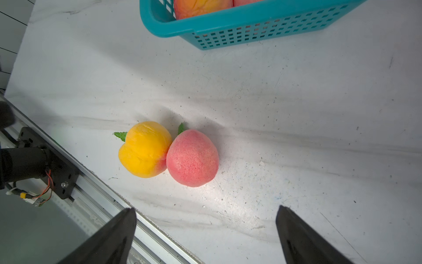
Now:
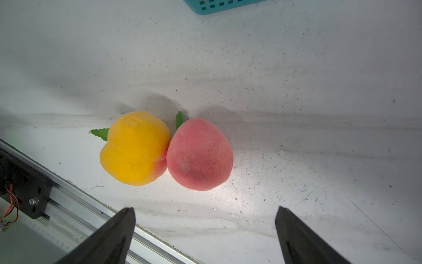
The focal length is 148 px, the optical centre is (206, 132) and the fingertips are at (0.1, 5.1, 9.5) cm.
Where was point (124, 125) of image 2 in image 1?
[138, 130]
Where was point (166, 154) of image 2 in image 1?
[166, 155]
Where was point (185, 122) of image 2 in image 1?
[183, 132]
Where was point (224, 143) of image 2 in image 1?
[210, 150]
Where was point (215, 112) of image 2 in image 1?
[209, 126]
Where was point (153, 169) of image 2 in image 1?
[155, 166]
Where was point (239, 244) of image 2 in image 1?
[222, 240]
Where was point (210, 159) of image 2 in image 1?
[197, 161]
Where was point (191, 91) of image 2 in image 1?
[192, 108]
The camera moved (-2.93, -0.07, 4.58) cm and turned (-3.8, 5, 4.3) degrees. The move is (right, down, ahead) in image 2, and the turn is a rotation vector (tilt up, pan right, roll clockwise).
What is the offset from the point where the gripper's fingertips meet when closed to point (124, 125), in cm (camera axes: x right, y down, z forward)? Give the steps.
Match in image 1: (138, 130)
Lens distortion: small
Without the rotation = (138, 130) rotated by (3.8, -5, -4.3) degrees = (121, 126)
Disparity in x = 121 - 124 = -3 px, too small to triangulate
Depth ≈ 15.4 cm
Right of the camera = (x - centre x) · depth / focal length = (124 - 206) · 15.4 / 148 = -8.5 cm
Down from the camera = (y - centre y) · depth / focal length = (125 - 132) · 15.4 / 148 = -0.7 cm
From the fingertips = (right, down, depth) - fingertips = (-8.5, -0.7, 15.4) - (0.1, 5.1, 9.5) = (-8.6, -5.8, 5.9) cm
Is that point where the fingertips would close? no
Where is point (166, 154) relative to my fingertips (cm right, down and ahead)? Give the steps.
Match in image 1: (166, 155)
Lens distortion: small
Without the rotation = (166, 155) rotated by (3.8, -5, -4.3) degrees = (154, 149)
Disparity in x = 154 - 166 = -12 px
Pixels from centre = 154 - 206 = -52 px
Depth = (focal length · move right - pixels from centre · move ahead) / disparity = (148 · (-2.93) - (-52) · 4.58) / (-12) = (-433.64 - (-238.16)) / (-12) = -195.48 / (-12) = 16.3 cm
Right of the camera = (x - centre x) · depth / focal length = (166 - 206) · 16.3 / 148 = -4.4 cm
Down from the camera = (y - centre y) · depth / focal length = (154 - 132) · 16.3 / 148 = 2.4 cm
From the fingertips = (right, down, depth) - fingertips = (-4.4, 2.4, 16.3) - (0.1, 5.1, 9.5) = (-4.5, -2.7, 6.8) cm
Is that point where the fingertips would close? no
